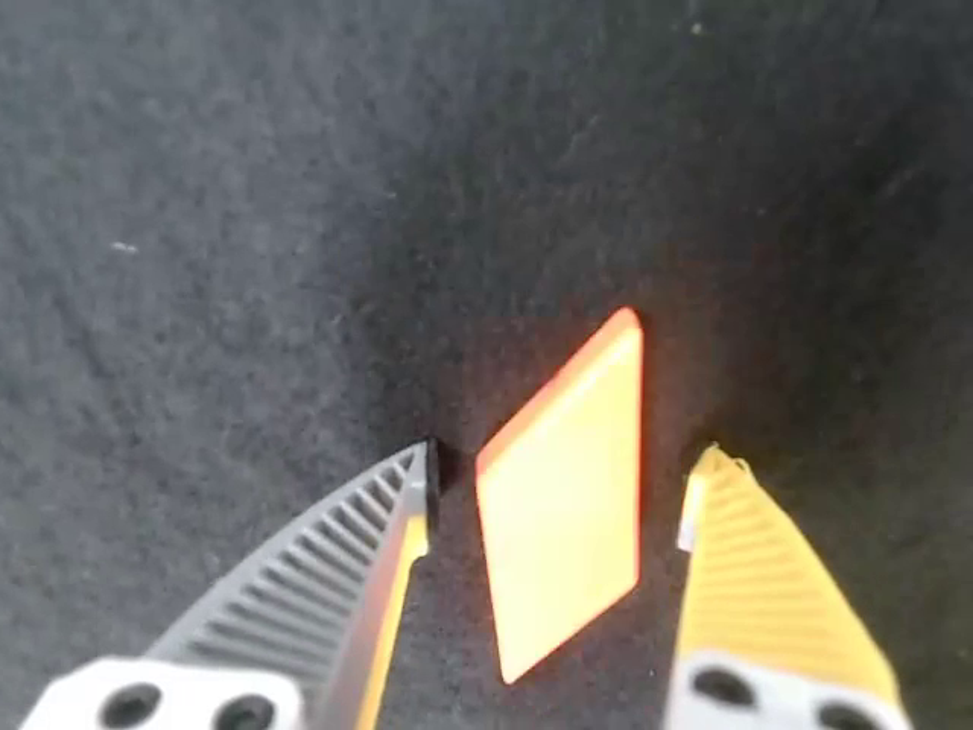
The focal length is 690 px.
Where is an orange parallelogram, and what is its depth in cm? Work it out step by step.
Position in the image: (558, 470)
Opposite edges: (477, 494), (637, 497)
Size in the image = sqrt((637 - 477)**2 + (497 - 494)**2) = 160 px
True size ~ 2.6 cm
Depth = focal length * true size / size in the image = 690 * 2.6 / 160 = 11.2 cm
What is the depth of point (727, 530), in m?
0.097
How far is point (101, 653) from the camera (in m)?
0.126
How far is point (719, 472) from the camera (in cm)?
10.8
